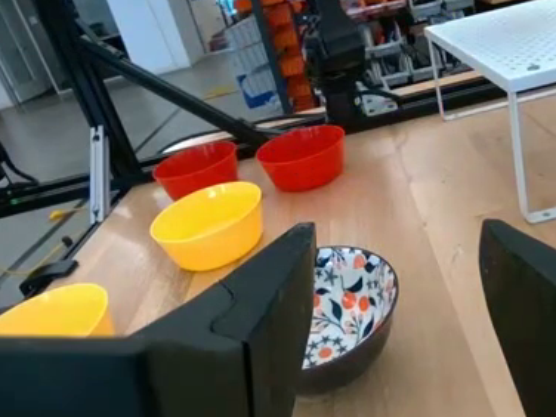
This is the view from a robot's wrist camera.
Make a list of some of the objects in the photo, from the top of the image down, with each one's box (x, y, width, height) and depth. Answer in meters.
red bowl: [256, 126, 89, 66]; 0.580 m
red bowl: [154, 140, 84, 61]; 0.683 m
yellow bowl: [151, 182, 111, 89]; 0.550 m
patterned floral bowl: [297, 247, 102, 148]; 0.342 m

